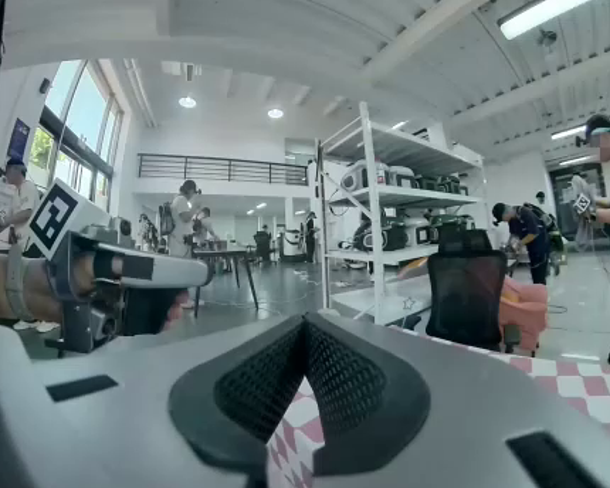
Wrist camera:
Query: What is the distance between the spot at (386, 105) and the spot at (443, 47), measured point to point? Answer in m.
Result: 0.98 m
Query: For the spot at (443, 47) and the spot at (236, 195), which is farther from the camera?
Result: the spot at (236, 195)
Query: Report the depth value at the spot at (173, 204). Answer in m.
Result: 2.47 m
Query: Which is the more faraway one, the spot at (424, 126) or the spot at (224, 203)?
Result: the spot at (224, 203)
